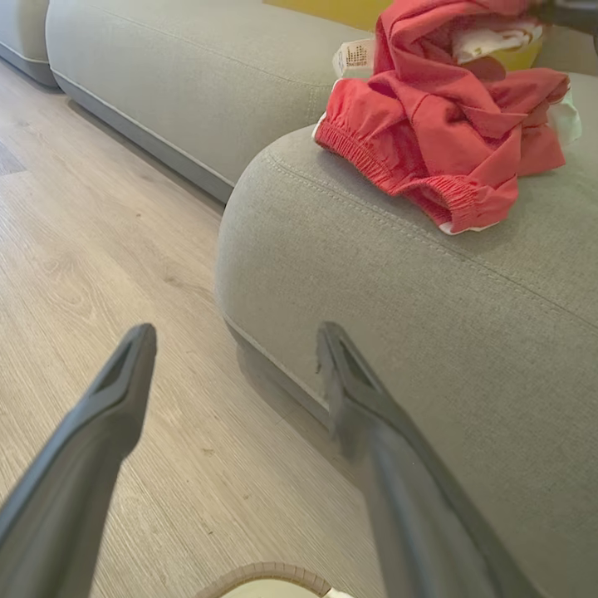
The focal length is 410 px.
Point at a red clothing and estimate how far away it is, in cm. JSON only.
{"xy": [448, 124], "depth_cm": 31.2}
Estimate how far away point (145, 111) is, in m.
0.99
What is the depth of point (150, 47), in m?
0.91
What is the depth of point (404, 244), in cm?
33.5
